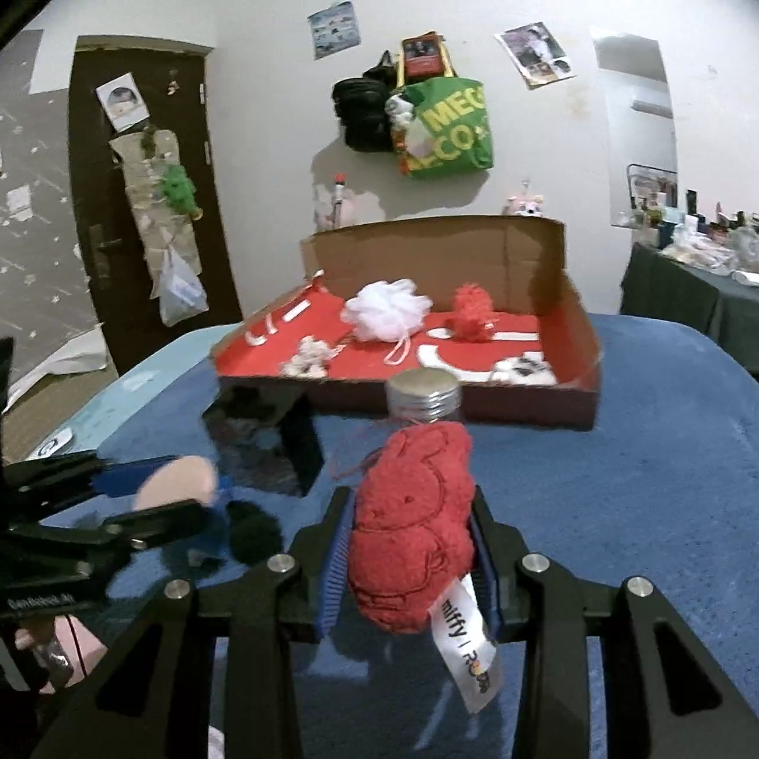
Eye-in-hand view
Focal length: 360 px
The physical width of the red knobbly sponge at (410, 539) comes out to 1.4 inches.
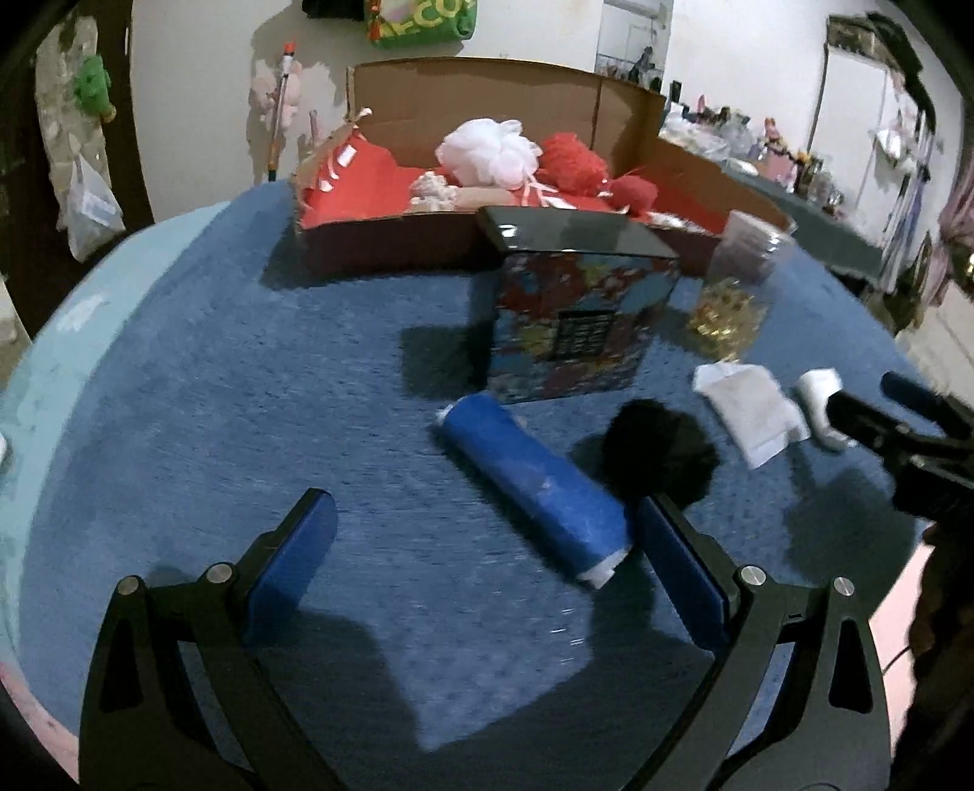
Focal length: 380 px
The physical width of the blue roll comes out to 0.8 inches.
